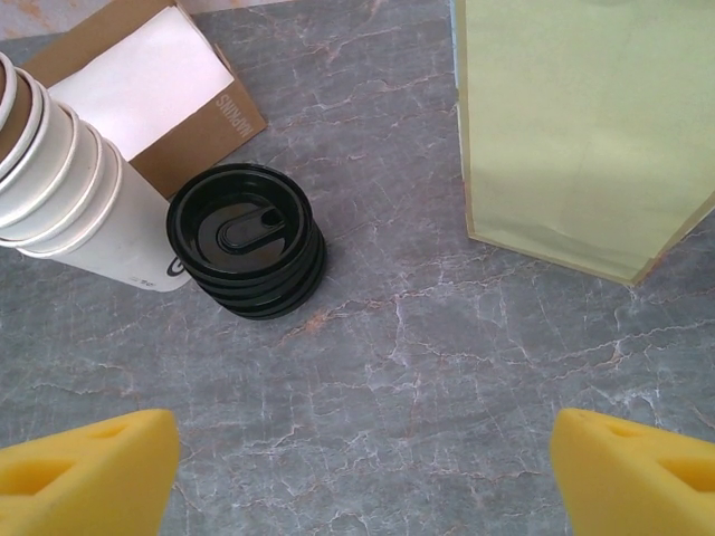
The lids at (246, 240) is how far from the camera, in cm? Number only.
28.7
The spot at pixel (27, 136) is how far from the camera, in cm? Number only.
20.5
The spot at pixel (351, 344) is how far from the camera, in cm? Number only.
30.4
